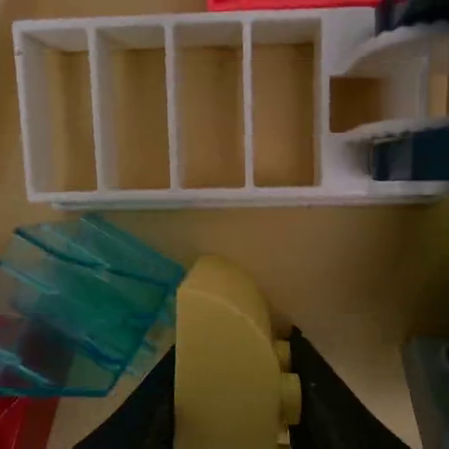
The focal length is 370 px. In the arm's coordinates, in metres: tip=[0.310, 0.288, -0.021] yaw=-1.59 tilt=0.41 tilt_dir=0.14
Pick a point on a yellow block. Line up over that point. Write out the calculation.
Yellow block: pixel (225, 369)
Where the gripper would land: (240, 360)
Error right in the image ≈ 0.000 m
Error up in the image ≈ 0.009 m (measured in the arm's xy plane; from this camera angle, the point appears below the landing spot)
Image right, in the arm's axes = (cos(yaw), sin(yaw)) = (cos(-1.59), sin(-1.59)) = (-0.019, -1.000)
Image up, in the arm's axes = (-sin(yaw), cos(yaw)) = (1.000, -0.019)
Move = error right · image right + error up · image up = 0.000 · (-0.019, -1.000) + 0.009 · (1.000, -0.019) = (0.009, 0.000) m
New position = tip + move = (0.310, 0.288) + (0.009, 0.000) = (0.319, 0.288) m
Distance to move = √(0.009² + 0.000²) = 0.009 m
Lined up already (within 0.02 m)? 0.009 < 0.02, so yes
